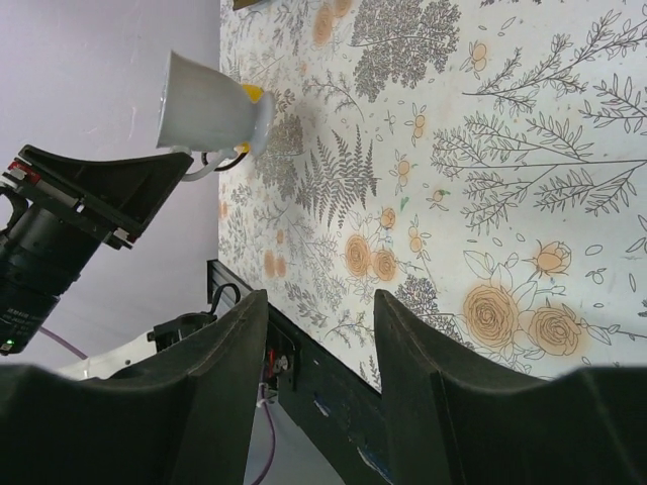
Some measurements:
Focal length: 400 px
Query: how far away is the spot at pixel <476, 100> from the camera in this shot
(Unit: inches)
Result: The spot at pixel <476, 100> sits about 9.8 inches away.
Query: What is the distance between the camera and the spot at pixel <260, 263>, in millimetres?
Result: Roughly 588 millimetres.
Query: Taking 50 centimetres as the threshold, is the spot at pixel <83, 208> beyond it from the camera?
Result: No
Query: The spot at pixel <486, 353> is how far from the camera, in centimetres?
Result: That's 25.1 centimetres.
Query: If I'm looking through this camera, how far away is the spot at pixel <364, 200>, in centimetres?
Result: Maybe 35.6 centimetres.
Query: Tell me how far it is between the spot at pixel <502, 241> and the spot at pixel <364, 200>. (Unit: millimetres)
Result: Approximately 144 millimetres.
